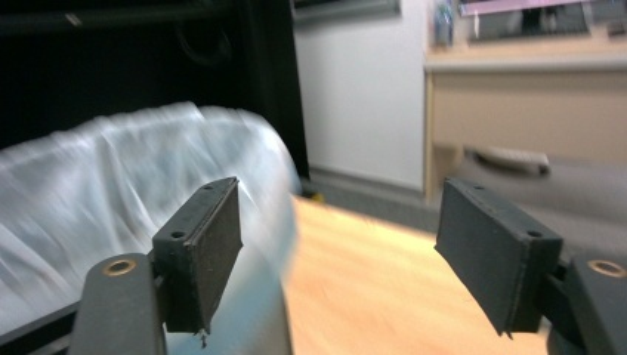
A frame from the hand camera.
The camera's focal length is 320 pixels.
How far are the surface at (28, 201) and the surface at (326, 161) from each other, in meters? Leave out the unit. 1.807
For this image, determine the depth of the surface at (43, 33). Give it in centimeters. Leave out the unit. 100.4
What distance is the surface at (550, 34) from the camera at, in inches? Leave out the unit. 52.7
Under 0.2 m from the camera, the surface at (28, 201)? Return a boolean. false
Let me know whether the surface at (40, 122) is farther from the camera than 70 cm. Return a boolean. true
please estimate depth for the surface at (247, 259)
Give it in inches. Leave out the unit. 5.0
